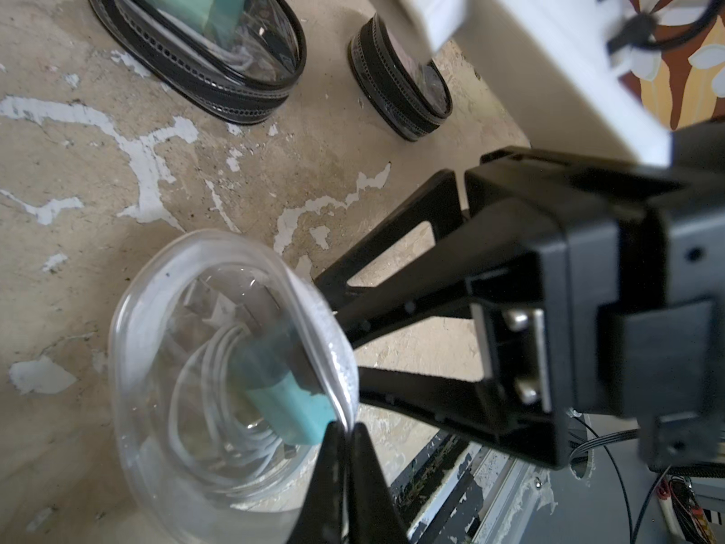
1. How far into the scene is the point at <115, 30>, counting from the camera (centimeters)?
roughly 13.3 cm
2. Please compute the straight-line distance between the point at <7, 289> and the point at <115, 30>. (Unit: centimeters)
roughly 11.6 cm
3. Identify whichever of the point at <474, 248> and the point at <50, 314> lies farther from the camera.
the point at <50, 314>
